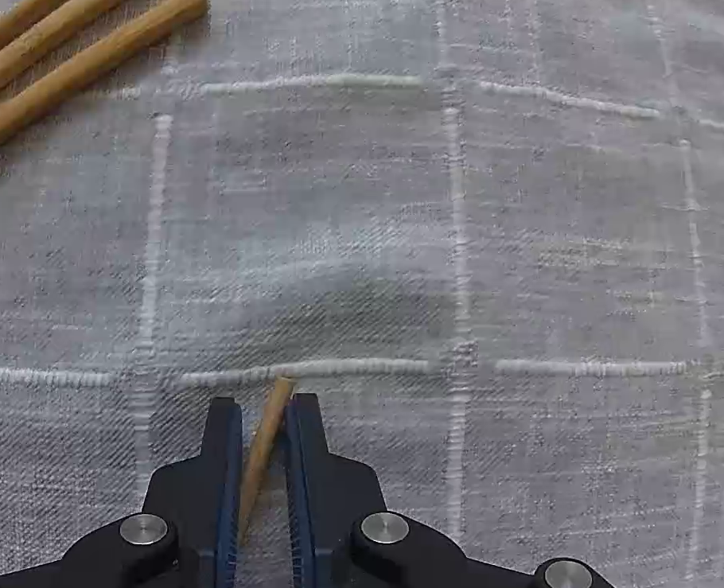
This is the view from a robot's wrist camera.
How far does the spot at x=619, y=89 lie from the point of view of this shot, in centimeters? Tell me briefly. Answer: I'd say 14.8 cm.
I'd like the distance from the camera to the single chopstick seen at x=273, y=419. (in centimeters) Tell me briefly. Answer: 11.5 cm.
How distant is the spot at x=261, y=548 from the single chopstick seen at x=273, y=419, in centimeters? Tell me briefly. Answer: Close to 3.1 cm.
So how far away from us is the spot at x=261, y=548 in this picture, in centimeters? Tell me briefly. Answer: Somewhere near 11.4 cm.
